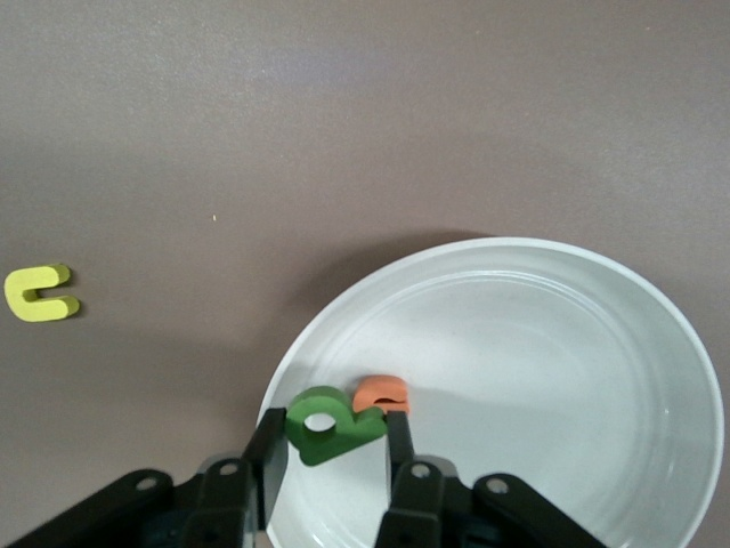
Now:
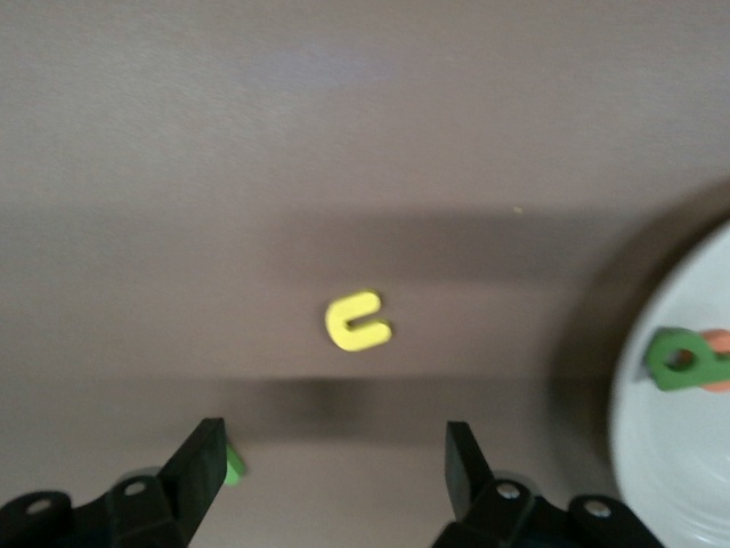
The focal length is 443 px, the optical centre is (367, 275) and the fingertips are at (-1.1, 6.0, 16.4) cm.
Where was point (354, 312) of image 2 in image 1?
[34, 284]
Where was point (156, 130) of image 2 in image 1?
out of view
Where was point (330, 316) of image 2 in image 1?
[9, 284]
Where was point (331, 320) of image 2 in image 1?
[10, 288]
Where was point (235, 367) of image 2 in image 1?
out of view
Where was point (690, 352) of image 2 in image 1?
[329, 415]
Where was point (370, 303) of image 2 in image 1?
[49, 277]
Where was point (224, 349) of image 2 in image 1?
out of view
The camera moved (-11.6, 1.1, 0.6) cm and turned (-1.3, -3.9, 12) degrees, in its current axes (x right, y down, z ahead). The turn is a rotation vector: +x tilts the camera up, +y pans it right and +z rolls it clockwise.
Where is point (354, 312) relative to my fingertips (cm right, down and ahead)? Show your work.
In image 1: (34, 284)
Lens distortion: small
Corrected for the turn = (34, 284) rotated by (1.3, 3.9, -12) degrees = (87, 337)
Disparity in x = 87 - 354 = -267 px
Pixels from centre = 87 - 367 = -280 px
Depth = (focal length · move right - pixels from centre · move ahead) / disparity = (443 · (-11.6) - (-280) · 0.6) / (-267) = (-5138.8 - (-168)) / (-267) = -4970.8 / (-267) = 18.6 cm
Right of the camera = (x - centre x) · depth / focal length = (354 - 367) · 18.6 / 443 = -0.5 cm
Down from the camera = (y - centre y) · depth / focal length = (312 - 275) · 18.6 / 443 = 1.6 cm
From the fingertips = (right, down, depth) - fingertips = (-0.5, 1.6, 18.6) - (-1.1, 6.0, 16.4) = (0.6, -4.4, 2.2) cm
Between the fingers? no
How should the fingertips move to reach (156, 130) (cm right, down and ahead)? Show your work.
In image 1: out of view, so can't triangulate
Estimated depth ≈ 17.3 cm
Right of the camera = (x - centre x) · depth / focal length = (156 - 367) · 17.3 / 443 = -8.2 cm
Down from the camera = (y - centre y) · depth / focal length = (130 - 275) · 17.3 / 443 = -5.7 cm
From the fingertips = (right, down, depth) - fingertips = (-8.2, -5.7, 17.3) - (-1.1, 6.0, 16.4) = (-7.1, -11.7, 0.9) cm
Between the fingers? no
